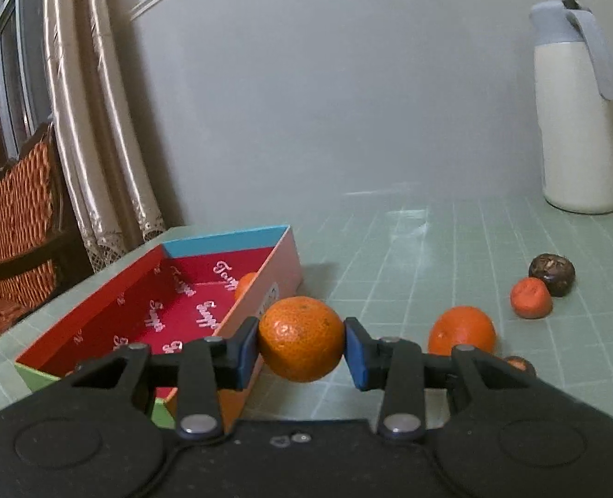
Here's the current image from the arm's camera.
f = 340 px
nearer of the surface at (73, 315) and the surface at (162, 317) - The surface at (73, 315)
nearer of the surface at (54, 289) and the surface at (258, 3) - The surface at (258, 3)
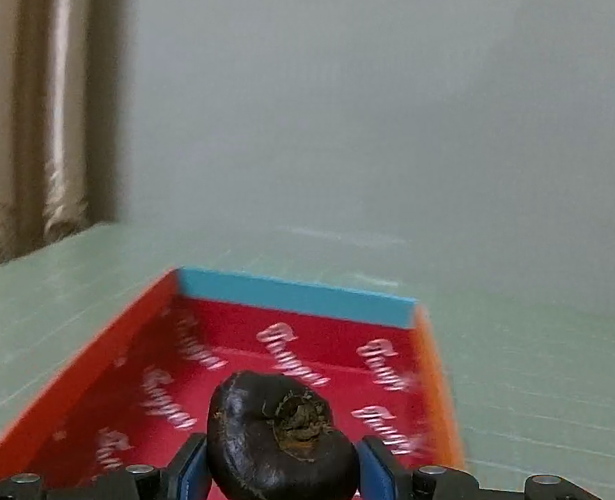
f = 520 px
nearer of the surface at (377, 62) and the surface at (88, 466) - The surface at (88, 466)
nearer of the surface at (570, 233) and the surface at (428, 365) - The surface at (428, 365)
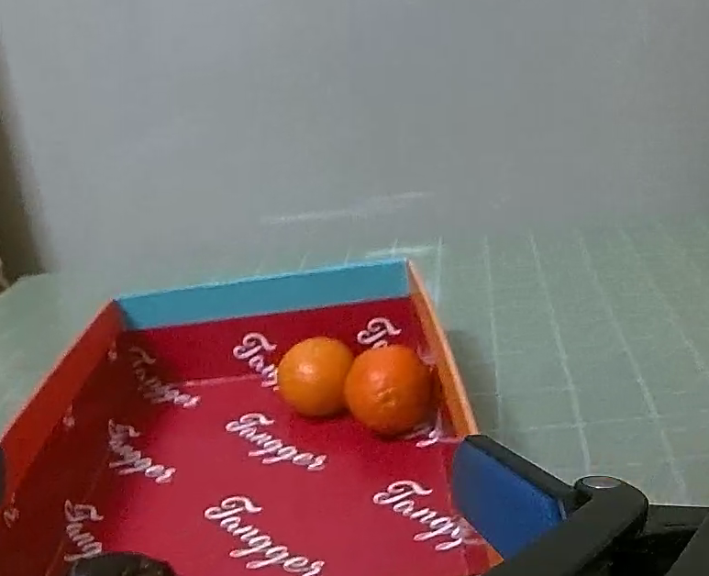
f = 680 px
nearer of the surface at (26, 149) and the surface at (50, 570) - The surface at (50, 570)
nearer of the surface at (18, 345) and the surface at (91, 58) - The surface at (18, 345)
